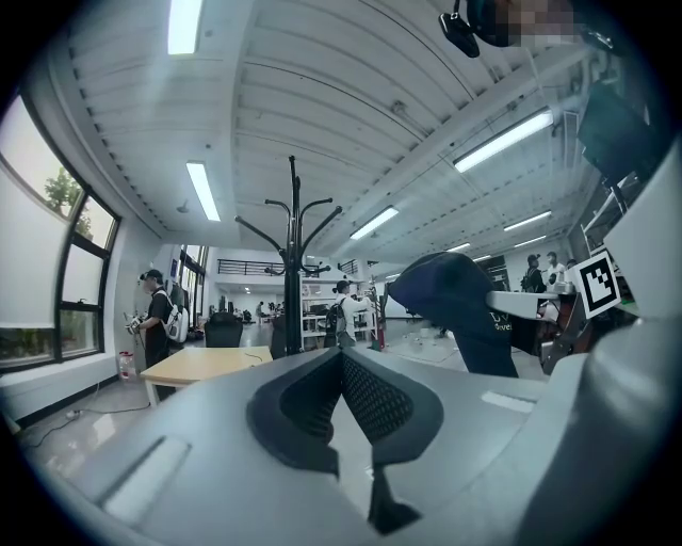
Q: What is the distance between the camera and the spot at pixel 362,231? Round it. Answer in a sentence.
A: From where the picture was taken, the spot at pixel 362,231 is about 2.86 m away.
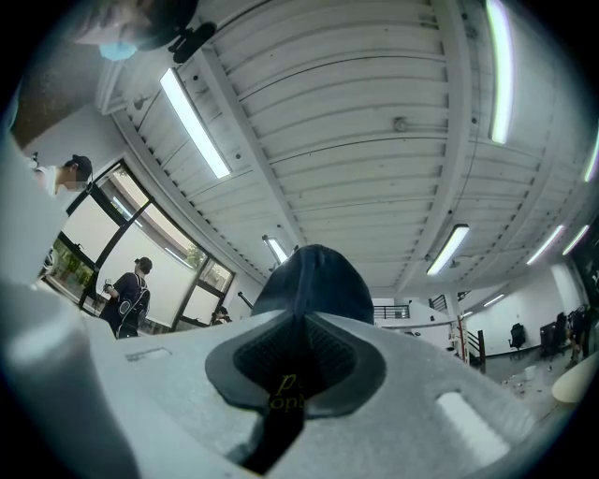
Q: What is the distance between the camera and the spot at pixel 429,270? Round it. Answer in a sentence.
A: From where the picture was taken, the spot at pixel 429,270 is about 1.80 m away.
